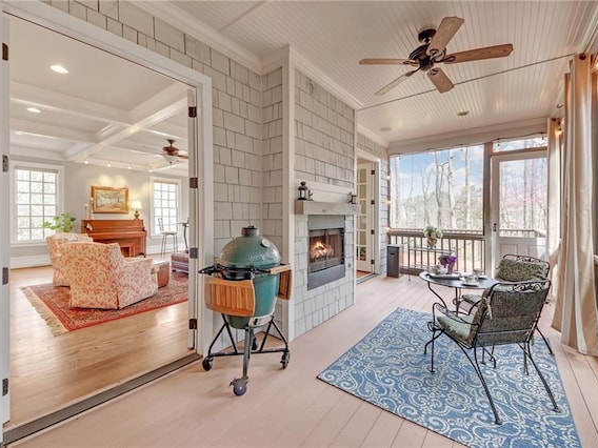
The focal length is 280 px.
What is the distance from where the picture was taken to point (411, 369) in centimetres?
232

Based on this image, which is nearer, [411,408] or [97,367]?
[411,408]

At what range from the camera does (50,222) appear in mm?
7020

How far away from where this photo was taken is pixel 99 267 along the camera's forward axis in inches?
148

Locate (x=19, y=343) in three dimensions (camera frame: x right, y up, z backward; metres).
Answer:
(-2.77, -1.19, -2.82)

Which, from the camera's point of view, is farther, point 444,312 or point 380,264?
point 380,264

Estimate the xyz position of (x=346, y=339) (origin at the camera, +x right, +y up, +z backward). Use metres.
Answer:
(0.52, -1.23, -2.95)

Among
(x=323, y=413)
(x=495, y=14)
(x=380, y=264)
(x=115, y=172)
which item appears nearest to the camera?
(x=323, y=413)

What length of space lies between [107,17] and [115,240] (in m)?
7.16

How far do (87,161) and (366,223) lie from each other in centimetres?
747

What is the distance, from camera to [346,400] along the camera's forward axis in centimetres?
196

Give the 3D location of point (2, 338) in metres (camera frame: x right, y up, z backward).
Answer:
(-1.70, -0.66, -1.64)

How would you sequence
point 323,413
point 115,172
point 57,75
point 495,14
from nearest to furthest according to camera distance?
1. point 323,413
2. point 495,14
3. point 57,75
4. point 115,172

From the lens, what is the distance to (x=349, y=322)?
3419 millimetres

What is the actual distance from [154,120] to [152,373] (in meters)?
3.52

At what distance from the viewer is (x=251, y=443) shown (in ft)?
5.26

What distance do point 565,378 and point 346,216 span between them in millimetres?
2654

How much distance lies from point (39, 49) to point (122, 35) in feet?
5.01

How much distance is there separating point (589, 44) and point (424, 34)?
1543 mm

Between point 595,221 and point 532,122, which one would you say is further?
point 532,122

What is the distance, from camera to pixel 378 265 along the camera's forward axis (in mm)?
5967

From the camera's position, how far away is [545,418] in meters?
1.75

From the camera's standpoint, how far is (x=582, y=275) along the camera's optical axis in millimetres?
2491
